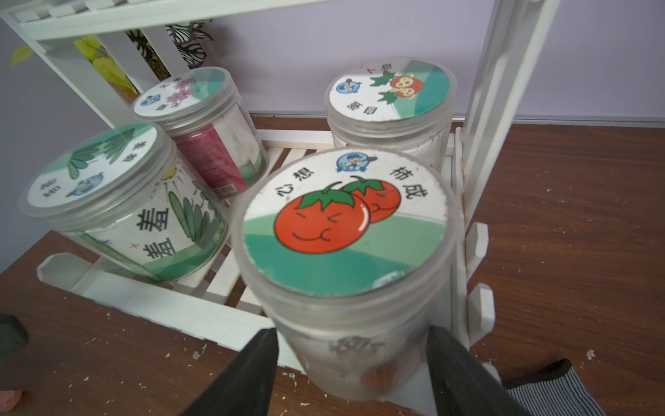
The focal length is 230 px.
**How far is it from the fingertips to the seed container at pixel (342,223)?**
0.049 m.

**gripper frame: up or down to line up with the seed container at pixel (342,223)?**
Up.

